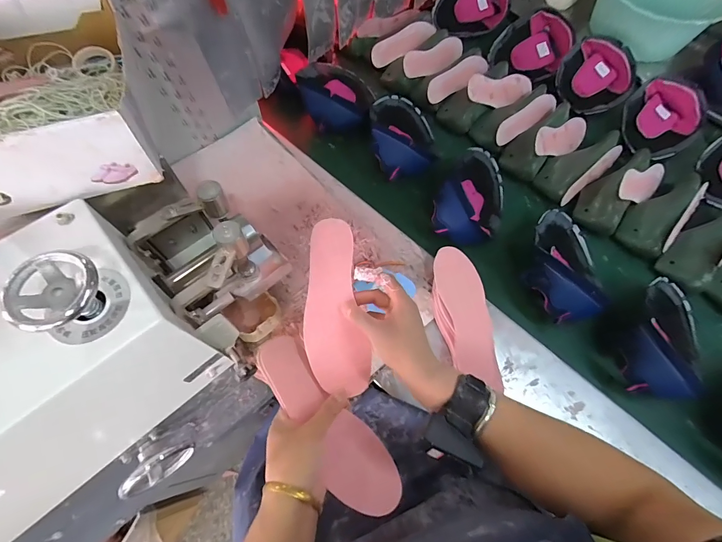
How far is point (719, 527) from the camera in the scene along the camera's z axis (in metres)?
0.268

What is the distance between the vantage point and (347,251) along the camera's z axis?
461 mm

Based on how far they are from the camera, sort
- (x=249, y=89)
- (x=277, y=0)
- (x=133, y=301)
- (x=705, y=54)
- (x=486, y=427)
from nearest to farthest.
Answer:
1. (x=133, y=301)
2. (x=486, y=427)
3. (x=277, y=0)
4. (x=249, y=89)
5. (x=705, y=54)

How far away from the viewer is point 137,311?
0.315 m

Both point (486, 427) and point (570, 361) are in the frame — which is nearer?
point (486, 427)

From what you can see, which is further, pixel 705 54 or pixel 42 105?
pixel 705 54

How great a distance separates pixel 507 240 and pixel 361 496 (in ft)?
1.732

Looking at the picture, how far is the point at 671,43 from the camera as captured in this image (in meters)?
0.908

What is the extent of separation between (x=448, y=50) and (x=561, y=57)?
0.294m

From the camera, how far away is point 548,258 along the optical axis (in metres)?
0.590

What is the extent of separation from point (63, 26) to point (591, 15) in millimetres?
1285

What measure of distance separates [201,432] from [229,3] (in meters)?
0.704

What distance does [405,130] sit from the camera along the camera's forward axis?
84.7cm

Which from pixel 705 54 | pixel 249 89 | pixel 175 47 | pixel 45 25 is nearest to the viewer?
pixel 45 25

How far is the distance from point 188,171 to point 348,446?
602 millimetres

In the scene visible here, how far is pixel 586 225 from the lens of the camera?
72.4 cm

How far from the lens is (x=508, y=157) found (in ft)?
2.592

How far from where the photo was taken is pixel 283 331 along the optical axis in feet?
1.919

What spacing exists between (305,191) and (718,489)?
814 millimetres

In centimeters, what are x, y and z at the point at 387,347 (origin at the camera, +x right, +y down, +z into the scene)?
(2.9, 8.5, 39.3)

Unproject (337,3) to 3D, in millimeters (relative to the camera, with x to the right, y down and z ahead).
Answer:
(-50, -565, 747)

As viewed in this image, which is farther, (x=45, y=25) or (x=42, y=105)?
(x=45, y=25)

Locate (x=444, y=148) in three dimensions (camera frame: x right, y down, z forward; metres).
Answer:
(0.189, -0.279, 0.800)
